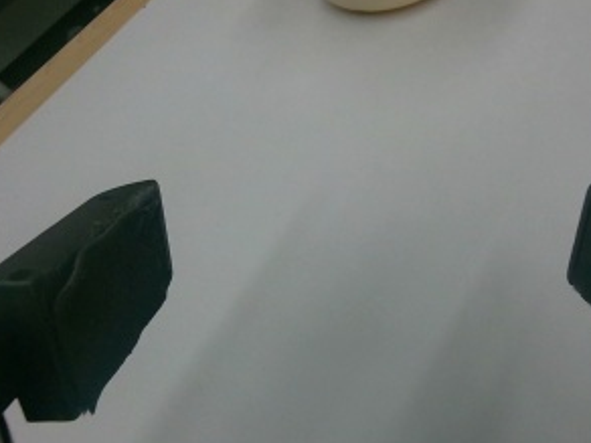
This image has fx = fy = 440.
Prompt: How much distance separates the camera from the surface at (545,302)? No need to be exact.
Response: about 6 inches

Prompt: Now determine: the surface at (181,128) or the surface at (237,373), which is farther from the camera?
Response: the surface at (181,128)

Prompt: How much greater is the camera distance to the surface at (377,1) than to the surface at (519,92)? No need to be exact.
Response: about 2 inches

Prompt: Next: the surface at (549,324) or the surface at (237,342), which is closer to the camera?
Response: the surface at (549,324)

